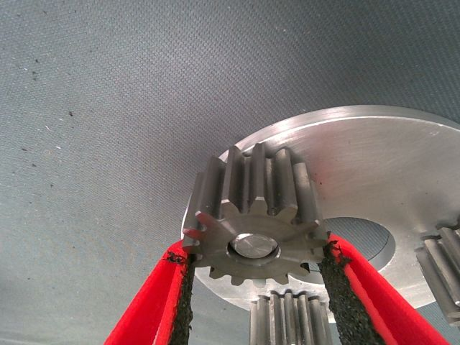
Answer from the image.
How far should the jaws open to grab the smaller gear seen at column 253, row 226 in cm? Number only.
3.8
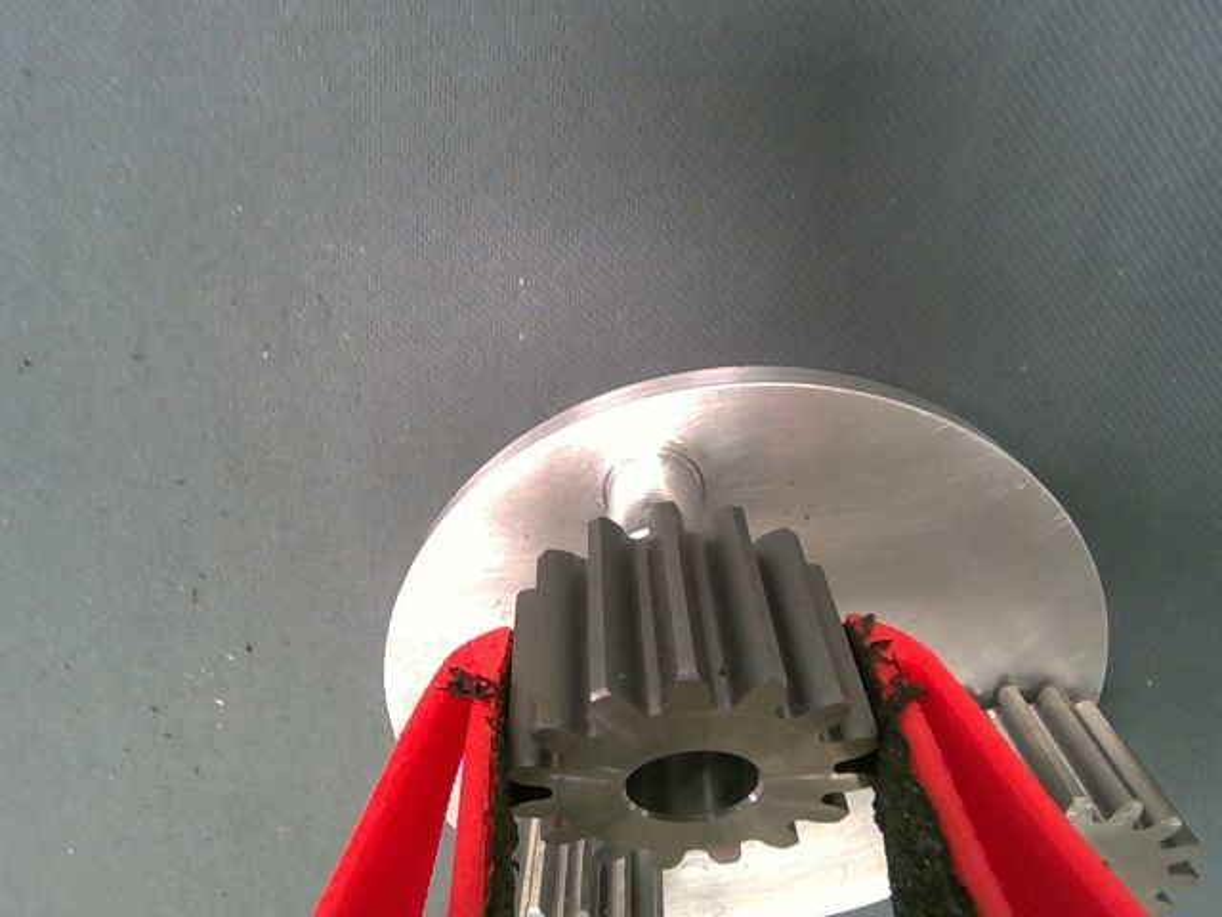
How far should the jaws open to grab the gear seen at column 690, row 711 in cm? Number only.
3.9
